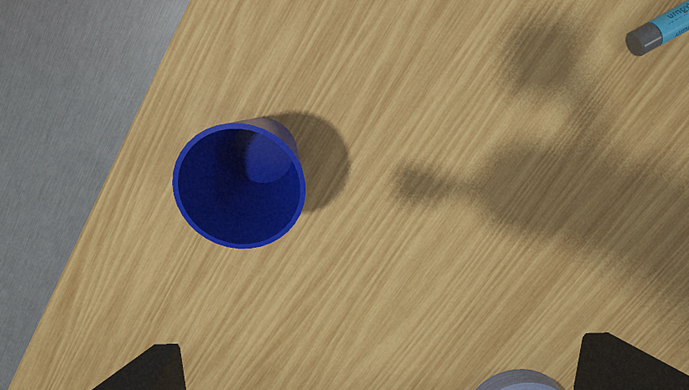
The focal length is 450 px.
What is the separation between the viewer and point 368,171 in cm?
33.8

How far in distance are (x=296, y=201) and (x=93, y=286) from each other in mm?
214

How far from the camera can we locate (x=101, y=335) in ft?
1.236

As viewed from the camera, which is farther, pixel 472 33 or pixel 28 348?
pixel 28 348

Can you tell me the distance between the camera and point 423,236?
14.01 inches

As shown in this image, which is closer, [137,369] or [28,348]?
[137,369]

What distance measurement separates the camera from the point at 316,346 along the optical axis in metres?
0.386

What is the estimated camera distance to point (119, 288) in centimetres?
36.3

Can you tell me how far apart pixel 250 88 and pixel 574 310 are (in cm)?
32.2

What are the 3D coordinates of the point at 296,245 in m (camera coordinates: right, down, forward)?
(-0.038, 0.040, 0.355)

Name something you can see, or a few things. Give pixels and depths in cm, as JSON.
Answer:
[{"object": "cup", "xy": [240, 183], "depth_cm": 32.1}]

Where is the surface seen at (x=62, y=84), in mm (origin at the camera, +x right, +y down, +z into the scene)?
(-715, -279, 1135)

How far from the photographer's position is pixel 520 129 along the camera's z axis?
1.084ft

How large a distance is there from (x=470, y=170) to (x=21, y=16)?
122.0 centimetres

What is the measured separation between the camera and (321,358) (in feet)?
1.281

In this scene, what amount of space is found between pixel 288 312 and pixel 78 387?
201mm

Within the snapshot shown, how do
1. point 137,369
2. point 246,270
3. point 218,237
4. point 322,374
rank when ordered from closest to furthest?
point 137,369, point 218,237, point 246,270, point 322,374

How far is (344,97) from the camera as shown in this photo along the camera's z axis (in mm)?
319
